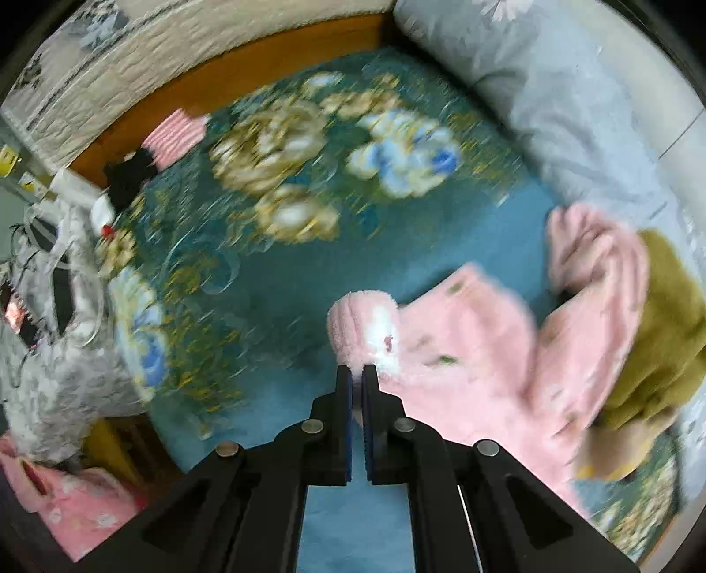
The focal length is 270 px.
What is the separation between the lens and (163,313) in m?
0.33

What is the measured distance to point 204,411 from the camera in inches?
11.72

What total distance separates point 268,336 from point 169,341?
15.3cm

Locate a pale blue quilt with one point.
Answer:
(552,88)

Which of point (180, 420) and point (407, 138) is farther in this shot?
point (407, 138)

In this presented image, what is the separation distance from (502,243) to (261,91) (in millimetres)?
553

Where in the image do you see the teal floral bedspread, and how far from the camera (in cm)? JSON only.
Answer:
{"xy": [283, 282], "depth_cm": 34.7}

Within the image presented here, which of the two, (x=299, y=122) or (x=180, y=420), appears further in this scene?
(x=299, y=122)

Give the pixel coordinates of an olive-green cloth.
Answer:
(666, 335)

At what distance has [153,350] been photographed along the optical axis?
0.31 metres

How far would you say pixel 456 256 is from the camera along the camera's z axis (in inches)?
14.10

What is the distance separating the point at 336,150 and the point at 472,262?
0.28 m

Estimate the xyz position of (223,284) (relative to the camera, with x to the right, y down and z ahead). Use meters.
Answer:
(-0.176, -0.024, 0.345)

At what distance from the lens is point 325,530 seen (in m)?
0.26

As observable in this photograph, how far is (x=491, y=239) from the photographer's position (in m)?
0.36

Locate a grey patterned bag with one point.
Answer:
(58, 335)

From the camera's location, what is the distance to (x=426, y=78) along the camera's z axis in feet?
1.51

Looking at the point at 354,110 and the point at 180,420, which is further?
the point at 354,110

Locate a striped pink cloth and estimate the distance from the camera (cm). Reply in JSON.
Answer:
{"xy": [177, 132], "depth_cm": 37.9}

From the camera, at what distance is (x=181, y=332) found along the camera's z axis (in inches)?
12.73

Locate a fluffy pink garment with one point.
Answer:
(481,353)

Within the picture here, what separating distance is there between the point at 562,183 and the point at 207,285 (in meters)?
0.65

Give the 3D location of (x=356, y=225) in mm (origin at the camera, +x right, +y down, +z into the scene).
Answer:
(7, -107, 371)
